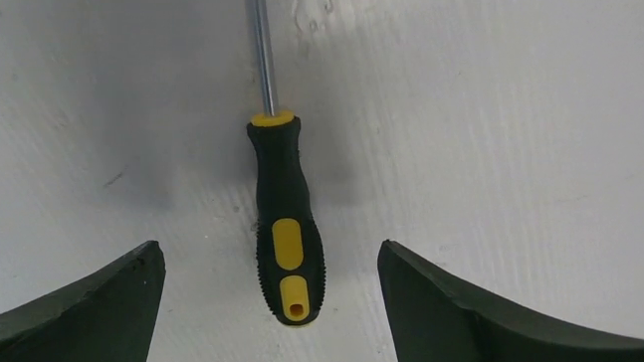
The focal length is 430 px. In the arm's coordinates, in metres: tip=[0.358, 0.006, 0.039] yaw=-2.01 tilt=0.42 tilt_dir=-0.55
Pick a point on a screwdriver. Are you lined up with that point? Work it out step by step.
Screwdriver: pixel (289, 249)
Going straight down, the gripper lands at: (272, 245)
Gap right in the picture: about 0.006 m
Gap up in the picture: about -0.001 m
Picture right, in the arm's axes = (cos(yaw), sin(yaw)) = (cos(-2.01), sin(-2.01)) = (-0.425, -0.905)
Picture up, in the arm's axes = (-sin(yaw), cos(yaw)) = (0.905, -0.425)
Move = gap right * picture right + gap up * picture up = 0.006 * (-0.425, -0.905) + (-0.001) * (0.905, -0.425) = (-0.003, -0.005) m
New position = tip + move = (0.358, 0.006) + (-0.003, -0.005) = (0.355, 0.001) m
Length of the move = sqrt((-0.003)^2 + (-0.005)^2) = 0.006 m
Lined up (within 0.02 m)? 0.006 < 0.02, so yes
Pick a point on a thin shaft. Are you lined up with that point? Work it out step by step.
Thin shaft: pixel (265, 47)
Going straight down, the gripper lands at: (272, 245)
Gap right in the picture: about -0.002 m
Gap up in the picture: about 0.064 m
Picture right, in the arm's axes = (cos(yaw), sin(yaw)) = (cos(-2.01), sin(-2.01)) = (-0.425, -0.905)
Picture up, in the arm's axes = (-sin(yaw), cos(yaw)) = (0.905, -0.425)
Move = gap right * picture right + gap up * picture up = -0.002 * (-0.425, -0.905) + 0.064 * (0.905, -0.425) = (0.059, -0.025) m
New position = tip + move = (0.358, 0.006) + (0.059, -0.025) = (0.417, -0.019) m
Length of the move = sqrt(0.059^2 + (-0.025)^2) = 0.064 m
Lined up (within 0.02 m)? 0.064 >= 0.02, so no
